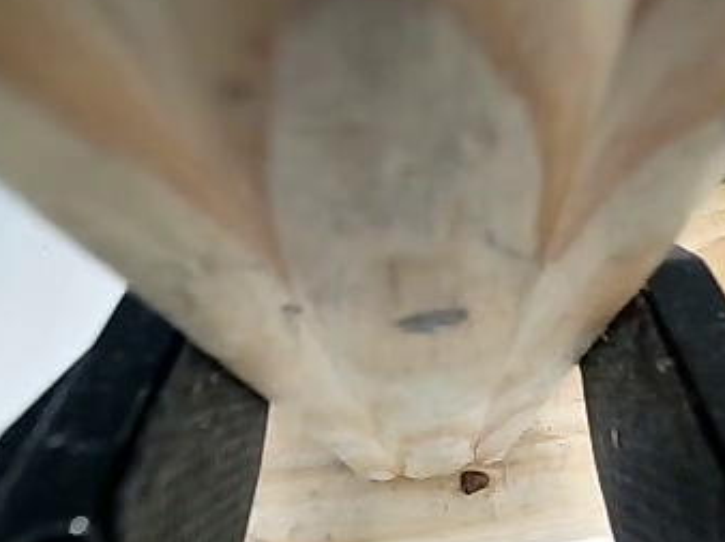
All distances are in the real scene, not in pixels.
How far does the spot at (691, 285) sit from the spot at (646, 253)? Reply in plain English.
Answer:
The spot at (691, 285) lies at a distance from the spot at (646, 253) of about 9 mm.
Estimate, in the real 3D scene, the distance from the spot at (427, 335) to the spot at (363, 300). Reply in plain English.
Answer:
The vector from the spot at (427, 335) to the spot at (363, 300) has a length of 9 mm.
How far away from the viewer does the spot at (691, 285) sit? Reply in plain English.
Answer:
Relative to the camera, the spot at (691, 285) sits at a depth of 67 mm.
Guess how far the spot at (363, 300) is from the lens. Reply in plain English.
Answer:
The spot at (363, 300) appears at a camera distance of 62 mm.
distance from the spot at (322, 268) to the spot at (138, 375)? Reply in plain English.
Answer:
Taking depth into account, the spot at (322, 268) and the spot at (138, 375) are 21 mm apart.
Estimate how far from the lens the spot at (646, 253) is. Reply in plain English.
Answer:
The distance from the camera to the spot at (646, 253) comes out to 62 mm.
